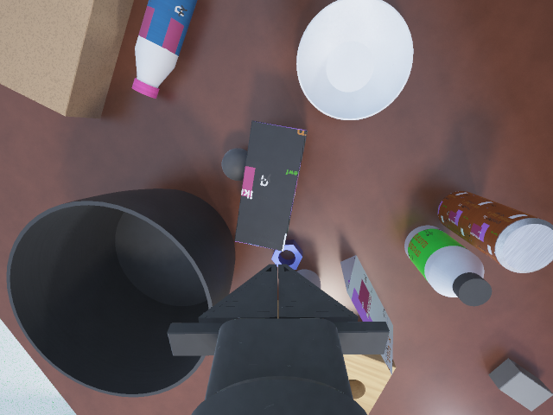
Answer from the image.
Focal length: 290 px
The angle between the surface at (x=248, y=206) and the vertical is 90°.
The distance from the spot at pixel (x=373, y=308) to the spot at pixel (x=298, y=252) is 127 mm.
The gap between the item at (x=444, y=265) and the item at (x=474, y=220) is 6 mm.
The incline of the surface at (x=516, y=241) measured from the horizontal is 0°.
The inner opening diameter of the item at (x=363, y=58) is 125 mm.
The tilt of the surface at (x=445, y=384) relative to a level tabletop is 0°.
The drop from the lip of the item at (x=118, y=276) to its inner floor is 149 mm.
